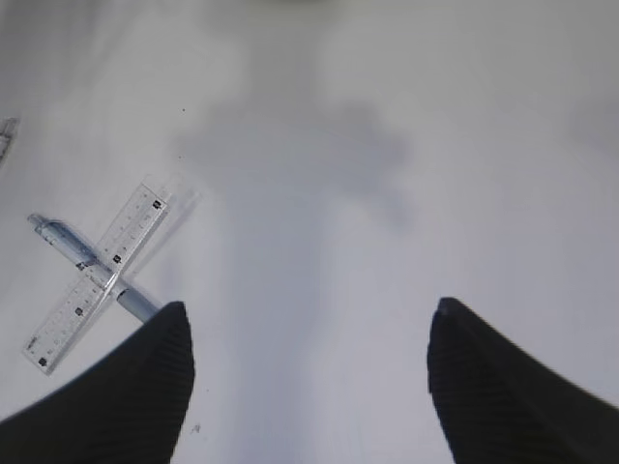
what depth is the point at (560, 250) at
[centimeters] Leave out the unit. 32.1
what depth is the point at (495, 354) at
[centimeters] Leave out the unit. 8.9
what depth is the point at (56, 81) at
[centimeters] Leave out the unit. 37.3
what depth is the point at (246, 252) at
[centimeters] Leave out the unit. 34.5
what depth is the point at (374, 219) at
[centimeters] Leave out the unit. 33.6
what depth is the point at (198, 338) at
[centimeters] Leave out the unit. 34.4
